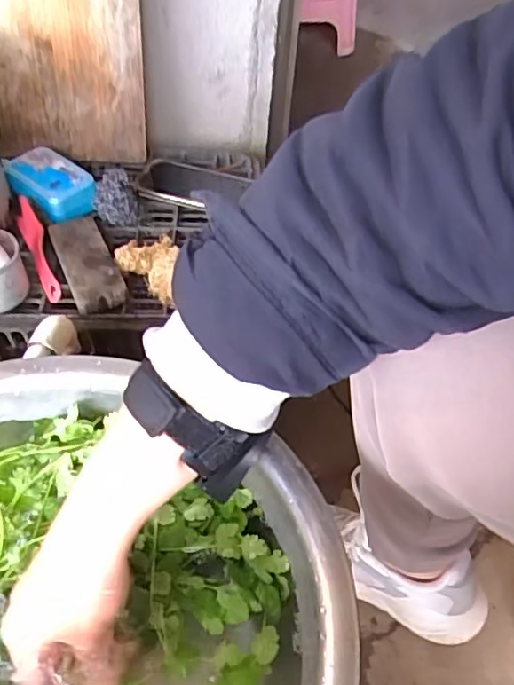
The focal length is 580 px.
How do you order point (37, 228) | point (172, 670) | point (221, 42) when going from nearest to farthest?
point (172, 670) < point (37, 228) < point (221, 42)

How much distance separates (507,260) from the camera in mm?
229

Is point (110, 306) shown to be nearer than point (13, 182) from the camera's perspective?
Yes

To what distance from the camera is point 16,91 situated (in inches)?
30.81

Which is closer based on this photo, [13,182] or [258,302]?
[258,302]

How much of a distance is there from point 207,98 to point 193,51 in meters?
0.07

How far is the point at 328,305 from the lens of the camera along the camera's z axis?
0.27 metres

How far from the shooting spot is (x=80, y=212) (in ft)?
2.46

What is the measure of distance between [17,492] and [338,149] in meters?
0.33

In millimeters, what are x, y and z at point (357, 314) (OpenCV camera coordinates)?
(47, -12, 277)

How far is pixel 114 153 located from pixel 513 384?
693 millimetres

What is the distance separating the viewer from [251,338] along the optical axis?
0.902ft

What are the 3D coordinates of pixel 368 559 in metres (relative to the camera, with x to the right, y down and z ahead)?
(0.122, 0.238, 0.615)

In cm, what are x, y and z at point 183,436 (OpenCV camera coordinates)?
(-3.8, 4.9, 29.8)

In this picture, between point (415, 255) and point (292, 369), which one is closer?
point (415, 255)

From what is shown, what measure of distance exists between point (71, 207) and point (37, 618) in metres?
0.54

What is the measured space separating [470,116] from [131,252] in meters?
0.52

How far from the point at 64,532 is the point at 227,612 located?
4.94 inches

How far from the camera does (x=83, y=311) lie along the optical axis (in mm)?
639

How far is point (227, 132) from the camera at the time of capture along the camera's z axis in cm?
99.4

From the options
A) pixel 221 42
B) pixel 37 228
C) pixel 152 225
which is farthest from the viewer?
pixel 221 42

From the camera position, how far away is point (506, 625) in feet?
2.24

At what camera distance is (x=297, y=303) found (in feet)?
0.88
